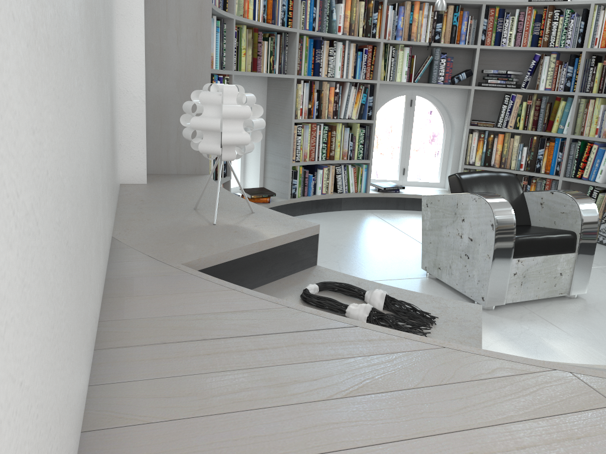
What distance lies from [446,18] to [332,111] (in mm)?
1410

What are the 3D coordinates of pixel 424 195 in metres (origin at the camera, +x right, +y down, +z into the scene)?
(0.82, -0.10, 3.54)

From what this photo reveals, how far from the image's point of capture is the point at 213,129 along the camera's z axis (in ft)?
6.28

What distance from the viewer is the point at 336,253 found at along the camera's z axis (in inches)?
154

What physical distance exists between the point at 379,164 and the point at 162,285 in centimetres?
3103

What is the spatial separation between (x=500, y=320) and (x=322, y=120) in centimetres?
257

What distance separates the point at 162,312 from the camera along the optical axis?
4.12 feet

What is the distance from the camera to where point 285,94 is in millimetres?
4641

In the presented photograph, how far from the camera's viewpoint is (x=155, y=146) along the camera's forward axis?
2.89 metres

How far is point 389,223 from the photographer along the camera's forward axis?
4.88 meters

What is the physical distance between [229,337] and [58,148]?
63 cm

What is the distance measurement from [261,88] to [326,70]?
0.63m

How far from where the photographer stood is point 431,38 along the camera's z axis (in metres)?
5.05

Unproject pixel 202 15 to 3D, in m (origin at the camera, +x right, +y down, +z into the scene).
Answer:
(-0.53, -1.04, 2.78)

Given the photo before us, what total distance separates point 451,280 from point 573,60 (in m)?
2.73

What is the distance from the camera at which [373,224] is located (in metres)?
4.81

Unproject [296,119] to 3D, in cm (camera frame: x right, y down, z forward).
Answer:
(-6, -81, 466)

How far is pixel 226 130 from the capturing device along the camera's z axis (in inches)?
76.8

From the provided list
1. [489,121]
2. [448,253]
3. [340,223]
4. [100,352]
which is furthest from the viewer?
[489,121]

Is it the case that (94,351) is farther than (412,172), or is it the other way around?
(412,172)

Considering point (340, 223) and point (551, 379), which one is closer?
point (551, 379)

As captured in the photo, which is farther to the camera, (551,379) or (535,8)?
(535,8)

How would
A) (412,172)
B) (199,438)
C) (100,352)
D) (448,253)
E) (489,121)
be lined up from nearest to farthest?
(199,438) → (100,352) → (448,253) → (489,121) → (412,172)
